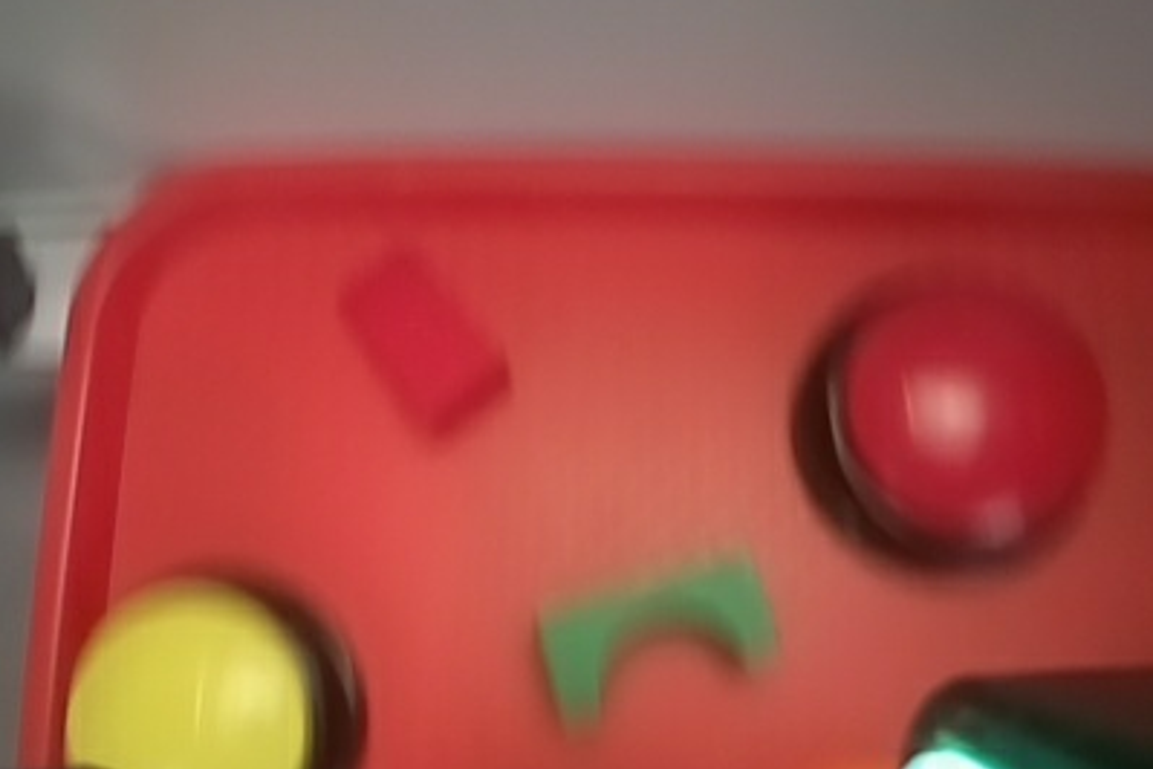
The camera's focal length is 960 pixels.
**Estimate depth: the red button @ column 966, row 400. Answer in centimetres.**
26.2 centimetres.

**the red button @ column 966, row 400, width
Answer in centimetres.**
7.5 centimetres.

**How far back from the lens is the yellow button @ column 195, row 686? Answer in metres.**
0.271 metres.

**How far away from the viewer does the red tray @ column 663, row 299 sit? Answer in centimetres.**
31.7 centimetres.

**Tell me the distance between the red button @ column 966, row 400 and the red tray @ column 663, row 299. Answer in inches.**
4.0 inches.

